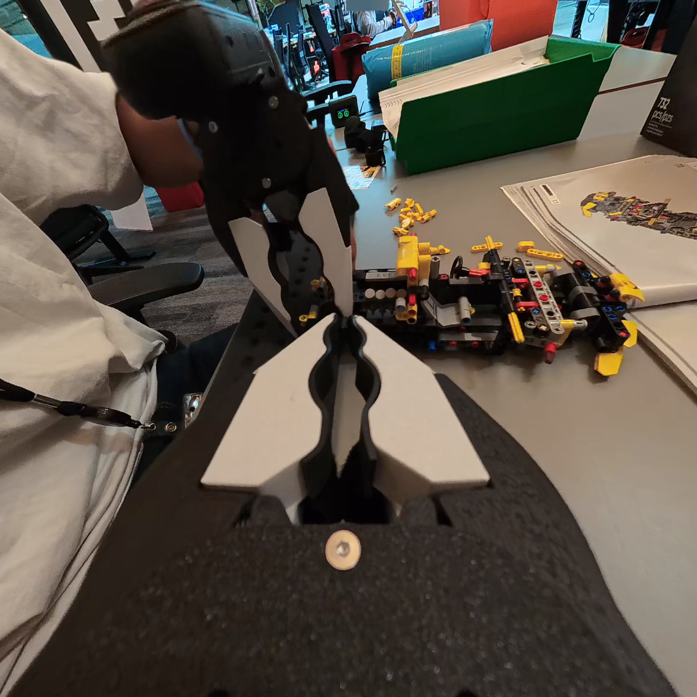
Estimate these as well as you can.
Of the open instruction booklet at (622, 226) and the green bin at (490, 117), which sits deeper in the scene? the green bin
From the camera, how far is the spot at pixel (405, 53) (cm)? ~85.7 cm
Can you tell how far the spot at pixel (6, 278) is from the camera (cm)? ~22.6 cm
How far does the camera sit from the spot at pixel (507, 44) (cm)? ~101.8 cm
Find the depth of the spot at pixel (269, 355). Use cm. ~24.5 cm
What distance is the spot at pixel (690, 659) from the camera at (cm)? ~11.7 cm
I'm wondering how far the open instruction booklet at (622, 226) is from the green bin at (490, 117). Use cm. ~27.3 cm
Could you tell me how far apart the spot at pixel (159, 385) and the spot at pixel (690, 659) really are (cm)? ~43.4 cm
